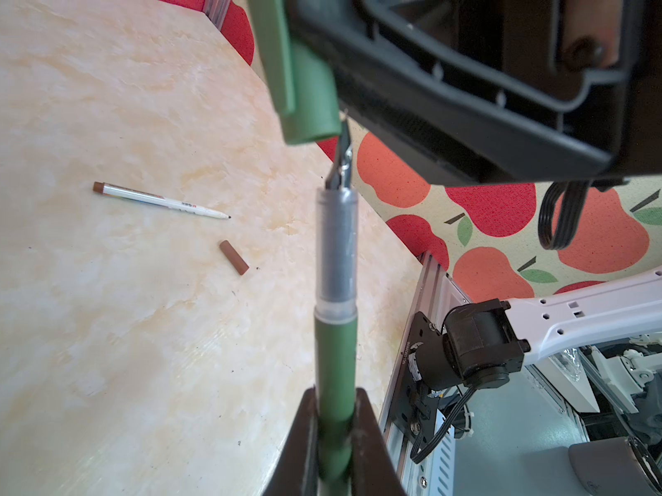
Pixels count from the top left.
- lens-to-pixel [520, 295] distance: 24.9 inches.
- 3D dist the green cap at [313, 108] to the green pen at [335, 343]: 2.1 inches.
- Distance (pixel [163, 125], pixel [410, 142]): 15.5 inches.
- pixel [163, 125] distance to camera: 14.4 inches.
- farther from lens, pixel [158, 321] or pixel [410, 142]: Pixel [158, 321].
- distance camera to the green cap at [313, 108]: 2.2 inches.
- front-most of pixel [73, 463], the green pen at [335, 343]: The green pen at [335, 343].
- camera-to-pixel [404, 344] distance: 17.2 inches.
